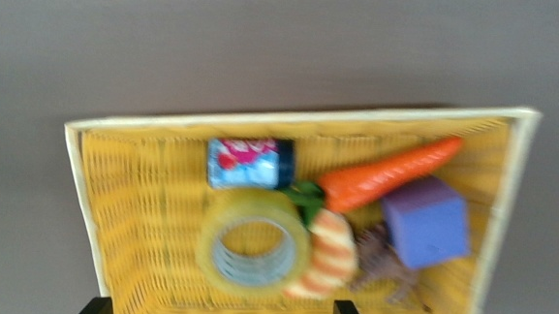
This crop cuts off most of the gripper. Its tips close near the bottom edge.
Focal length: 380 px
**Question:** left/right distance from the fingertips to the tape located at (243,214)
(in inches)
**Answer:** 0.2 inches right.

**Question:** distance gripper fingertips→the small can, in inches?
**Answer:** Roughly 7.3 inches.

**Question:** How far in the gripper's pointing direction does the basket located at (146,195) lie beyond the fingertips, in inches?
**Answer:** Roughly 9.3 inches.

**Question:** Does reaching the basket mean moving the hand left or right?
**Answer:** Left.

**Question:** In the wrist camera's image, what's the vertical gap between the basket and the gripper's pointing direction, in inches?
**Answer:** 0.3 inches up.

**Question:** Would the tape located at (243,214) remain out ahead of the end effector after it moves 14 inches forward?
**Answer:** No.

